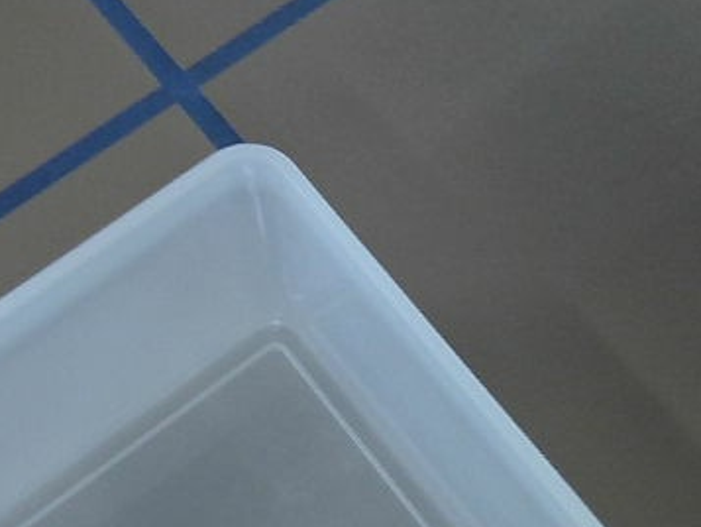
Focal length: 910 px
Compute the depth of the point at (299, 325) in camera coordinates. (in centimetres) A rough figure will do. Answer: 31
farther from camera: the point at (22, 366) or the point at (385, 455)? Answer: point at (385, 455)
The point at (160, 274) vs the point at (552, 280): is the first one farther from the camera? Answer: nope
How far off is the point at (160, 274) from the point at (152, 69) (centimetres)? A rough figure will do. Answer: 14
need distance the point at (552, 280) to the point at (299, 325)
(in centimetres) A rough figure will do. Answer: 9
Between the point at (22, 366) and the point at (385, 455), how far is it (centimetres)? A rough figure will do. Answer: 12
The point at (297, 30) is how far from the camera (centimetres)? A rough figure will do. Answer: 37
i need the depth for the point at (152, 69)
(in centimetres) A rough figure will do. Answer: 36
